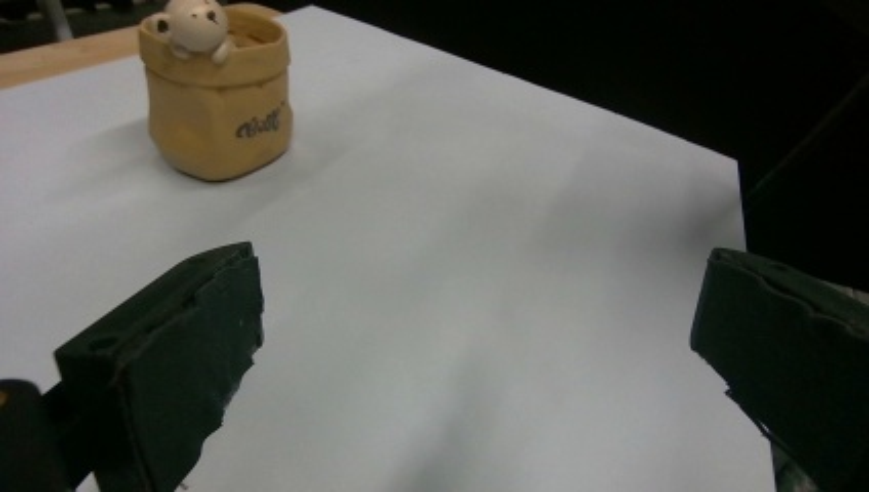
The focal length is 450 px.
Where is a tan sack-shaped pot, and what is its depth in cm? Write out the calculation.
Location: (218, 111)
Edges: (148, 95), (288, 82)
Size in pixels = sqrt((288 - 148)^2 + (95 - 82)^2) = 141 px
Physical size ≈ 7.7 cm
Depth = focal length * physical size / size in pixels = 450 * 7.7 / 141 = 24.6 cm
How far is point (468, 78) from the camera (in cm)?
46.0
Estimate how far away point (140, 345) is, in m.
0.058
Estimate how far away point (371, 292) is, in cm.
23.0
